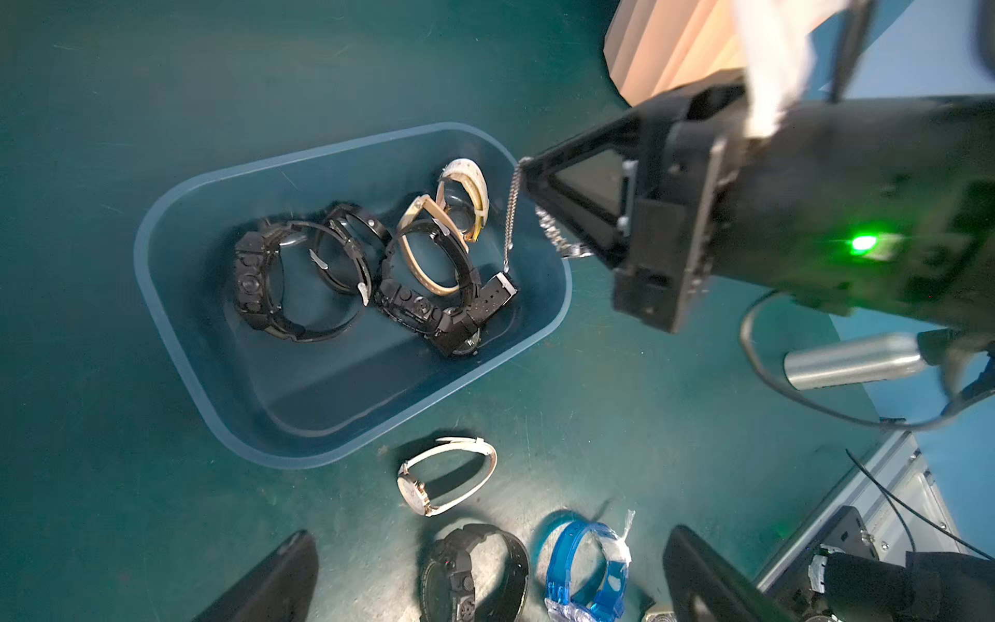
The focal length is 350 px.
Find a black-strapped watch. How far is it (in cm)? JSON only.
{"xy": [447, 590], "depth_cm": 21.1}
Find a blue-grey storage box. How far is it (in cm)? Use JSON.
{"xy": [295, 405], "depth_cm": 23.2}
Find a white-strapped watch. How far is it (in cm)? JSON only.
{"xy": [451, 443], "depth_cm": 25.8}
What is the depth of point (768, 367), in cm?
42.5
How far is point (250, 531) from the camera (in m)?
0.211
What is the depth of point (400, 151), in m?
0.239
